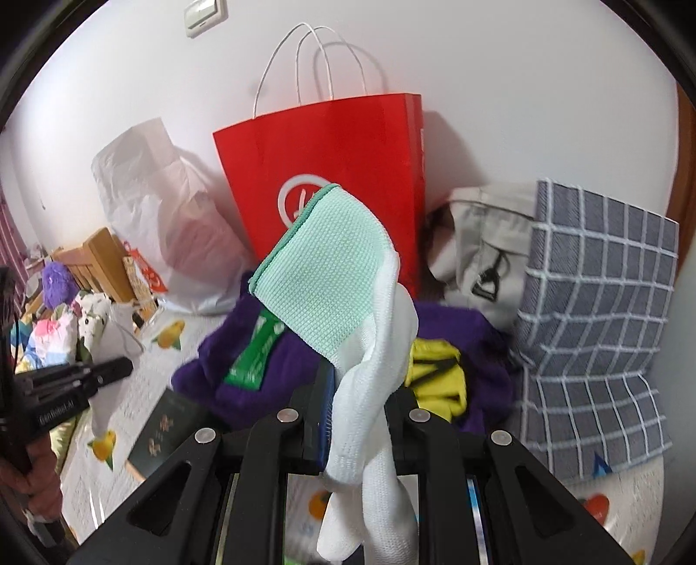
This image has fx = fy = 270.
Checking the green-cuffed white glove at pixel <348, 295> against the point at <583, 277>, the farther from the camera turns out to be the point at <583, 277>.
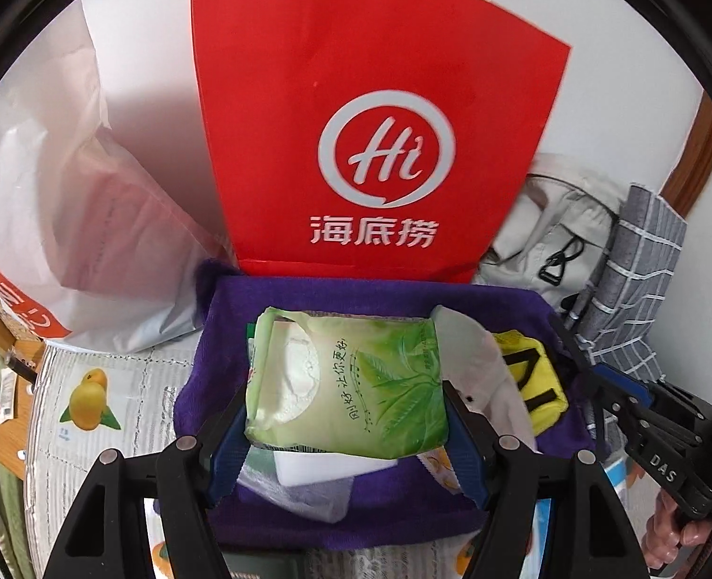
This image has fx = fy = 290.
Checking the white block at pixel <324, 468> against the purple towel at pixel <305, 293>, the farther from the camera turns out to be the purple towel.
